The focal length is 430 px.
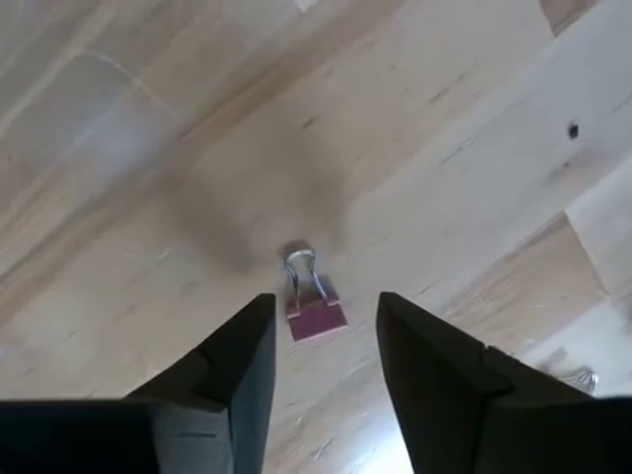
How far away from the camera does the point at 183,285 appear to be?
10.9 cm

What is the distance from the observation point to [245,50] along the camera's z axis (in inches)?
3.74

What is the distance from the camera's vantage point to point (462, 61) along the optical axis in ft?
0.354

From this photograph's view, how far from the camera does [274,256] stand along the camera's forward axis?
0.368 feet

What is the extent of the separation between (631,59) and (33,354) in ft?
0.579

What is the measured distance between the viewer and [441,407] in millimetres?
71

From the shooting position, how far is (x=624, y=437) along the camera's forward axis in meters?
0.038

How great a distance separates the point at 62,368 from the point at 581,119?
156 mm

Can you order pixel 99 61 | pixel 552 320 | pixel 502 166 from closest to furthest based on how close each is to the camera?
1. pixel 99 61
2. pixel 502 166
3. pixel 552 320

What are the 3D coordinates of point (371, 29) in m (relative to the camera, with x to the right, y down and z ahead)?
(0.013, -0.049, 0.100)

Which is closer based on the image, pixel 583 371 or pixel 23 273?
pixel 23 273

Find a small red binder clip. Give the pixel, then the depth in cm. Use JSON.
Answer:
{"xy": [311, 314], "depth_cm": 11.9}

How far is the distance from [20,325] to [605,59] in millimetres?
167

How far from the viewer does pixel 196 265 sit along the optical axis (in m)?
0.108

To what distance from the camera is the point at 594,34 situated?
114mm

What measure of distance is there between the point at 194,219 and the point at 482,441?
0.076 meters

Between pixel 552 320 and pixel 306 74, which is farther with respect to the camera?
pixel 552 320

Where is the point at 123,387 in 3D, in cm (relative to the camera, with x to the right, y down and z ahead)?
(-5.3, 4.1, 11.4)
